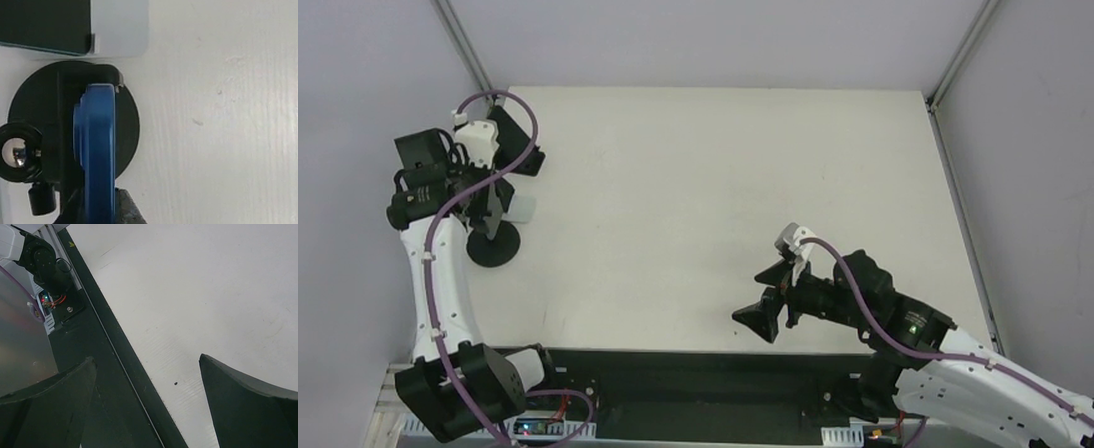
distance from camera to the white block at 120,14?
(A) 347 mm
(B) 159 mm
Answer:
A
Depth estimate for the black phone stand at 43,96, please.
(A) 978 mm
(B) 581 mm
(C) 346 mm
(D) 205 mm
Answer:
C
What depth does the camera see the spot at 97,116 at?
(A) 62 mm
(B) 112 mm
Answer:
B
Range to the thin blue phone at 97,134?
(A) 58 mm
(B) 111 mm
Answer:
B
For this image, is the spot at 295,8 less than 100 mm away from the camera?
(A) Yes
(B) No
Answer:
B
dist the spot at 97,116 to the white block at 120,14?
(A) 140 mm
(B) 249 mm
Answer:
B
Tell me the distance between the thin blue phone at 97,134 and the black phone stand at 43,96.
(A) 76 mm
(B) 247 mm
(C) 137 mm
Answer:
B
